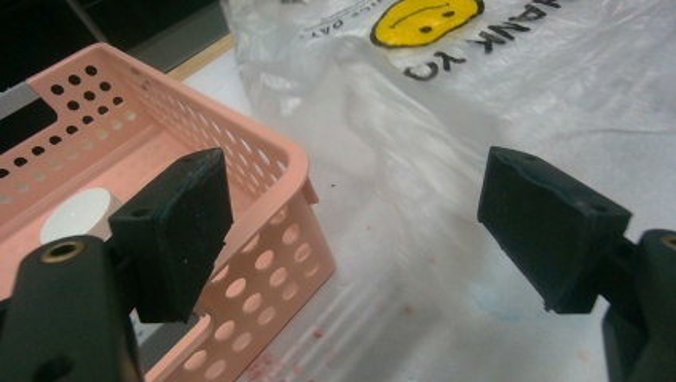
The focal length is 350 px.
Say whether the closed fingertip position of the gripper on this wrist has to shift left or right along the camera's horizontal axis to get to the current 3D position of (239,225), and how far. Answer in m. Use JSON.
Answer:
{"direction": "left", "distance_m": 0.038}

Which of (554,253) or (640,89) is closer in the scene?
(554,253)

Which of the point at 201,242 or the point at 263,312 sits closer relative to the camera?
the point at 201,242

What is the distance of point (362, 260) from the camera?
0.623 ft

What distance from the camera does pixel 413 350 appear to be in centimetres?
15.4

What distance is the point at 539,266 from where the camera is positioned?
0.085 metres

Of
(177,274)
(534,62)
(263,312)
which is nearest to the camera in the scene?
(177,274)

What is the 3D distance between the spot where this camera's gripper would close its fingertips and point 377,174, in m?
0.122

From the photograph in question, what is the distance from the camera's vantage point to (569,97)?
0.228m

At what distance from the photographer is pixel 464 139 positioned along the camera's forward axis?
228 millimetres

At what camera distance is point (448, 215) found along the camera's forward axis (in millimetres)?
194

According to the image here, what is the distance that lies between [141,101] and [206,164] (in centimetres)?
27.2

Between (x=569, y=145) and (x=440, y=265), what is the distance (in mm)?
110

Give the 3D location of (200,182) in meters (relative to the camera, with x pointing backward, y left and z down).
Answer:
(-0.084, 0.034, -0.002)

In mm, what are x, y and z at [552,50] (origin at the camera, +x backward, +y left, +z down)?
(-264, -164, -109)

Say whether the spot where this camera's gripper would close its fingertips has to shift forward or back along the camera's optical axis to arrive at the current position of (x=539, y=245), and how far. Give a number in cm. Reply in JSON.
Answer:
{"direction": "back", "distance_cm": 2.3}

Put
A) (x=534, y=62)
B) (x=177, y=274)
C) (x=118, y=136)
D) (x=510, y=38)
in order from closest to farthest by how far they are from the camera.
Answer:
(x=177, y=274) < (x=534, y=62) < (x=510, y=38) < (x=118, y=136)

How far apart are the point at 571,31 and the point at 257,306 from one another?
0.309 meters

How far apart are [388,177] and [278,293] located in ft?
0.343

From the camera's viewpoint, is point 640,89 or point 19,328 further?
point 640,89

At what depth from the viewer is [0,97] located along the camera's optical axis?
26.6 centimetres

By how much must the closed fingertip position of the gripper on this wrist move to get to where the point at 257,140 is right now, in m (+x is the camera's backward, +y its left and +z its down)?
(-0.043, 0.040, -0.018)

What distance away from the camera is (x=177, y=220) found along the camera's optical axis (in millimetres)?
74

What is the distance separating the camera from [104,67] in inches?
11.61

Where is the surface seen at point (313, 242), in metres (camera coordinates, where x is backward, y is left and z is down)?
(-0.162, 0.012, 0.024)

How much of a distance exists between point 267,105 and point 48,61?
152.8cm

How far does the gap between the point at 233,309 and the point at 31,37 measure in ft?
5.504
